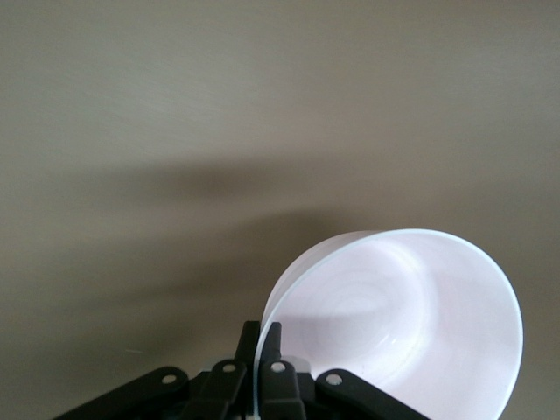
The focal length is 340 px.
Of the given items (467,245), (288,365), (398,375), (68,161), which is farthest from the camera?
(68,161)

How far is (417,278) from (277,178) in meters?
0.13

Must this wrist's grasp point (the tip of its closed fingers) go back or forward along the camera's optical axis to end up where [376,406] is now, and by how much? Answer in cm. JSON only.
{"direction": "back", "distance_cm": 6.9}

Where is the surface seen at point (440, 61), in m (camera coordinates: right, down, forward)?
(0.129, -0.125, 0.276)

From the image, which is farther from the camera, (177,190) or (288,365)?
(177,190)

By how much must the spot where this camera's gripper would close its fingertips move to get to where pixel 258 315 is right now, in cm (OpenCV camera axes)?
(-1.1, 2.6, 12.8)

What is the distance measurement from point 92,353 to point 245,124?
0.708ft

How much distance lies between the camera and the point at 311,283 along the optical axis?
0.664ft

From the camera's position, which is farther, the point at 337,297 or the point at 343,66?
the point at 343,66

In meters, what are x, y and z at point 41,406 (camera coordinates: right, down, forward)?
(-0.191, 0.152, 0.266)

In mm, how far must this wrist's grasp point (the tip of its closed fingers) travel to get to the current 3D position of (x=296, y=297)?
44

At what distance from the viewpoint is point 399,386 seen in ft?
0.66

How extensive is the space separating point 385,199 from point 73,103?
0.807 ft

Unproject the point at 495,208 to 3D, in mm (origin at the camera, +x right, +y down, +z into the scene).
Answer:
(205, -5, 324)

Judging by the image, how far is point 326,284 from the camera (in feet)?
0.67

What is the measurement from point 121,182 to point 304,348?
0.17 metres

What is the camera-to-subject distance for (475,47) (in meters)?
0.28

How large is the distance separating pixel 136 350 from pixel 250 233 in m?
0.13

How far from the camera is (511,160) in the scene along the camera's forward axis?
1.036ft

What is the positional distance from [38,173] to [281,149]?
170 mm

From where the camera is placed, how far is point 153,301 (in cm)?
26.8

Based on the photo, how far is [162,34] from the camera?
0.741ft

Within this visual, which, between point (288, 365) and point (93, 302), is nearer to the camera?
point (288, 365)

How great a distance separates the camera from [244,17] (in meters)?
0.23

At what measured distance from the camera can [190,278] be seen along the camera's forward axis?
271 mm

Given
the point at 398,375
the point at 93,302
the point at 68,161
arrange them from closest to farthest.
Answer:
the point at 398,375 → the point at 68,161 → the point at 93,302

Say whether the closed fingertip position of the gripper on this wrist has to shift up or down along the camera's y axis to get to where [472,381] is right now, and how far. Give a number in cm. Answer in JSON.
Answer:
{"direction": "down", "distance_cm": 2.9}
